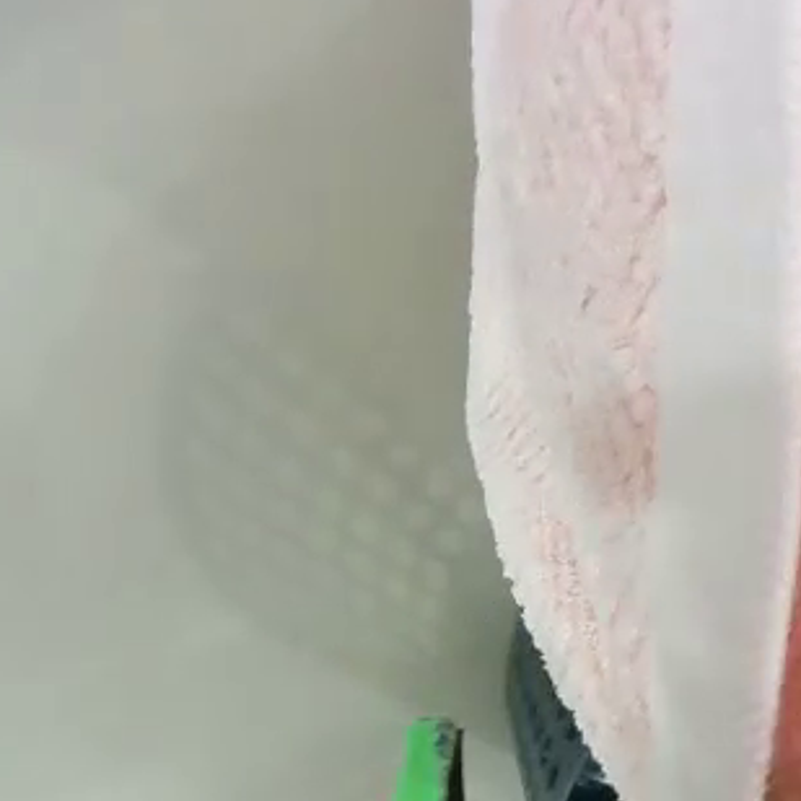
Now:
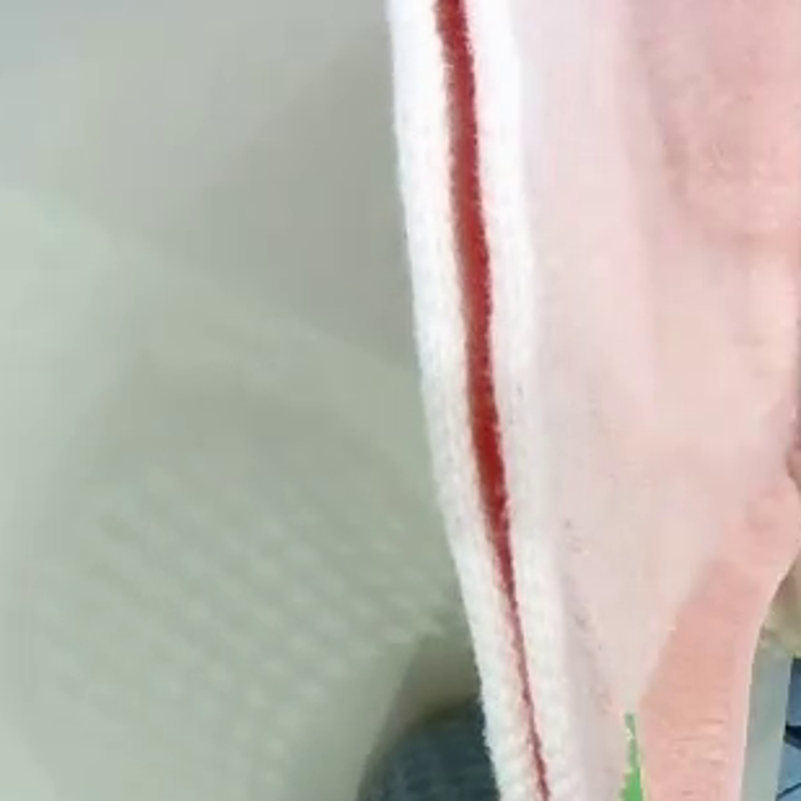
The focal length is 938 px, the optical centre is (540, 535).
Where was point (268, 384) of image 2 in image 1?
[391, 324]
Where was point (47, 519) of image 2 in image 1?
[159, 459]
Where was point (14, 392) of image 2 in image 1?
[127, 328]
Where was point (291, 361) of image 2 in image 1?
[415, 301]
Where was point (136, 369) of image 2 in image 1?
[256, 306]
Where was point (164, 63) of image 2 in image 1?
[287, 0]
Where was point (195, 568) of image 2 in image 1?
[312, 510]
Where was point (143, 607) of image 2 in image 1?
[256, 550]
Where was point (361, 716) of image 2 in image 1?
[474, 663]
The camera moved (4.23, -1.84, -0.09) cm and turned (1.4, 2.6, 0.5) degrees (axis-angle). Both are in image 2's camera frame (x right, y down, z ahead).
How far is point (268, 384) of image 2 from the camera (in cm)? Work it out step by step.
Same point in image 1: (391, 324)
Lens distortion: too large to triangulate
Depth by eye ≈ 46.8 cm
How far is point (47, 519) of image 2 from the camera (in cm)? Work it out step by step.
Same point in image 1: (159, 459)
Lens distortion: too large to triangulate
Depth by eye ≈ 44.9 cm
